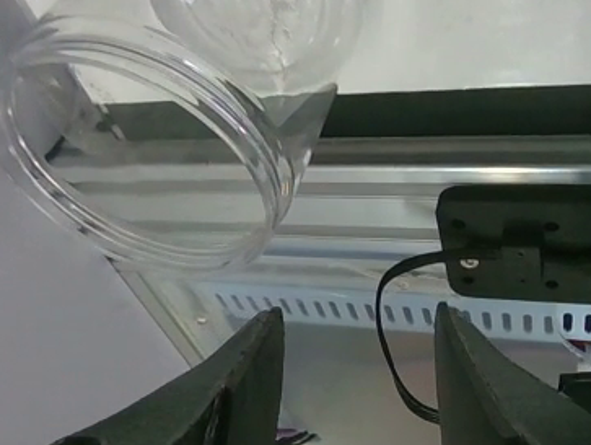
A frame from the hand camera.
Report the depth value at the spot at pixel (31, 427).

about 36.1 centimeters

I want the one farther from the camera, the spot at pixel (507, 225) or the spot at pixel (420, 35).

the spot at pixel (507, 225)

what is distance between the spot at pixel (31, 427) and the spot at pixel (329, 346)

about 17.8 centimeters

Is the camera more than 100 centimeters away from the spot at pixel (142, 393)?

nope

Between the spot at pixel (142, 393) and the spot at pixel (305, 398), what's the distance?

about 12.2 centimeters

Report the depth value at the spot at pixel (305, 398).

about 49.0 centimeters

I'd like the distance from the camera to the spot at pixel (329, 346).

about 41.9 centimeters

